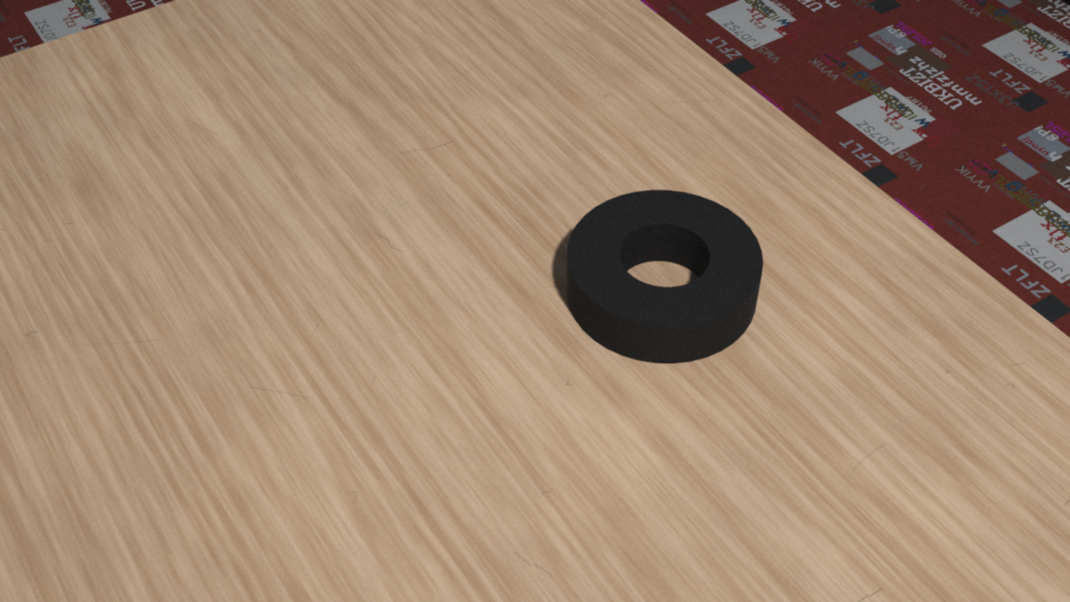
- Checking: how far is the spot at (773,140) from my camera right now?
- 52.1 cm
- Checking: how far is the spot at (746,301) from my camera right now?
- 43.3 cm
- Checking: how far is the spot at (637,52) from my camera right now?
- 56.4 cm
- Checking: how far is the spot at (672,120) from my camera right now?
- 53.1 cm
- Checking: how far is the spot at (38,46) from my camera right now?
- 56.9 cm
- Checking: how far is the spot at (684,259) from my camera right now?
- 46.8 cm
